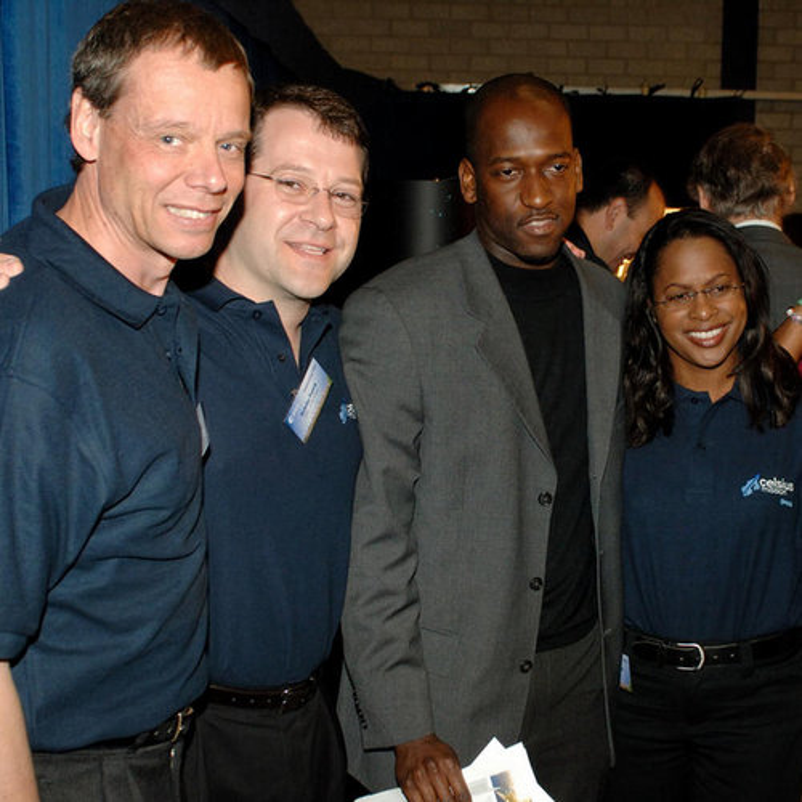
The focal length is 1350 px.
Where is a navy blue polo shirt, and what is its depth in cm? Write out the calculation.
Position in the image: (271, 493)
Edge pixels: (265, 303), (281, 682)
Size in the image = √((281 - 265)² + (682 - 303)²) = 379 px
Real size ≈ 44.4 cm
Distance from the camera = focal length · real size / size in the image = 1350 · 44.4 / 379 = 158.2 cm
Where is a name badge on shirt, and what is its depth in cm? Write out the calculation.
Position in the image: (308, 401)
Edge pixels: (297, 437), (319, 364)
Size in the image = √((319 - 297)² + (437 - 364)²) = 76 px
Real size ≈ 9.1 cm
Distance from the camera = focal length · real size / size in the image = 1350 · 9.1 / 76 = 161.6 cm
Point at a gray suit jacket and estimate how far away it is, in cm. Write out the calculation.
Position in the image: (461, 504)
Edge pixels: (393, 783), (475, 239)
Size in the image = √((475 - 393)² + (783 - 239)²) = 550 px
Real size ≈ 67.8 cm
Distance from the camera = focal length · real size / size in the image = 1350 · 67.8 / 550 = 166.4 cm
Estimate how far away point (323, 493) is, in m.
1.617
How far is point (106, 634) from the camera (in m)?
1.341
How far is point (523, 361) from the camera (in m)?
1.701
